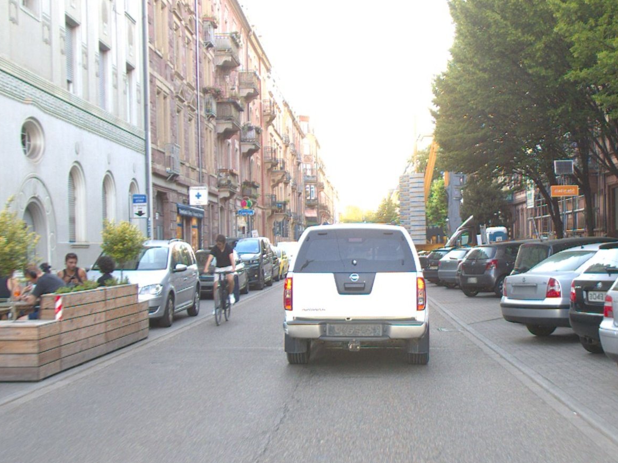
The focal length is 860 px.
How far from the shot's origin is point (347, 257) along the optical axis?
11.1 metres

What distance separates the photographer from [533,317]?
13.1 m

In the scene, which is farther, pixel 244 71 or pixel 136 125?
pixel 244 71

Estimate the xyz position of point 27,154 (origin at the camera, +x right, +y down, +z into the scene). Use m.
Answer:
(-6.59, -1.72, 20.63)

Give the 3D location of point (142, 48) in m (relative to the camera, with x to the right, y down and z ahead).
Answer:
(-5.93, -6.20, 31.04)

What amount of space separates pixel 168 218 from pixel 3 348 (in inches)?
970

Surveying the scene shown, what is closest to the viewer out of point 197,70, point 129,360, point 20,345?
point 20,345

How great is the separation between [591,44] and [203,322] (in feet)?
35.2

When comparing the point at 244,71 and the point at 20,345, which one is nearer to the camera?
the point at 20,345

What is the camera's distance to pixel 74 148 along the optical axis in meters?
23.6

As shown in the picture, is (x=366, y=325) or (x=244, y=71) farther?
(x=244, y=71)

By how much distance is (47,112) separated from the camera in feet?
71.1

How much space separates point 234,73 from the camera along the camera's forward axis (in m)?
53.6

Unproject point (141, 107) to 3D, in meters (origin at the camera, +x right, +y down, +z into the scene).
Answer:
(-5.91, -4.18, 30.89)

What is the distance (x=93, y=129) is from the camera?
25.3 meters

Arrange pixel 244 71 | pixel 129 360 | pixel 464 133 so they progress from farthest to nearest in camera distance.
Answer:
pixel 244 71
pixel 464 133
pixel 129 360

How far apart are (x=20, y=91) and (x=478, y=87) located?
13.5 m

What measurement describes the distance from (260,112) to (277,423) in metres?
60.7

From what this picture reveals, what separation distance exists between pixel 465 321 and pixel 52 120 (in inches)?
453

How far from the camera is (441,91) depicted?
33169 mm

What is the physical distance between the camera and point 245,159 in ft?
190

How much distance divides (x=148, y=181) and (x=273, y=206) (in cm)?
3667

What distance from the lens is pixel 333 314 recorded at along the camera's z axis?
1006cm
